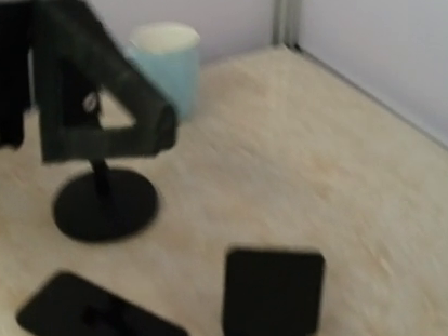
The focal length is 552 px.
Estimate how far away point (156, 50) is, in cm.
69.5
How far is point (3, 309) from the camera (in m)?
0.488
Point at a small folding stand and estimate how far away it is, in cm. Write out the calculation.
Location: (271, 332)
Opposite edges: (224, 330), (312, 334)
Apparent size = sqrt((312 - 224)^2 + (334 - 330)^2) = 88 px
Real size ≈ 6.4 cm
Distance = focal length * real size / apparent size = 552 * 6.4 / 88 = 40.1 cm
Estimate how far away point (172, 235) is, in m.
0.557
